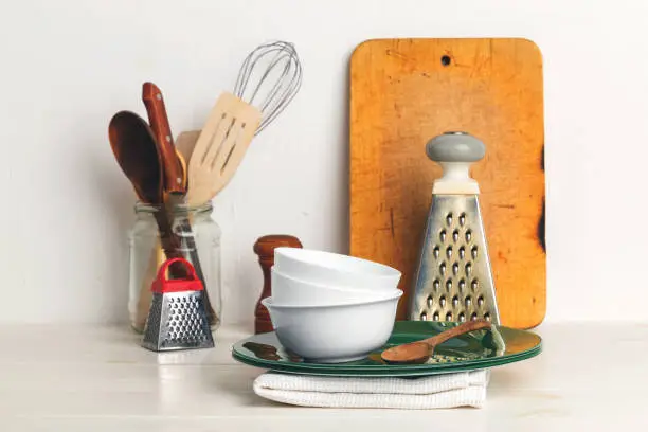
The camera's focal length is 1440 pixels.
Along the camera's viewing axis, the stacked white bowl @ [331, 304] is 1.36m out.
The vector from the knife with wooden handle @ [174, 179] to point [324, 36] has a length of 0.27m.
Between the metal cone grater @ [453, 240] and the white folded towel, the one that comes first in depth is the white folded towel.
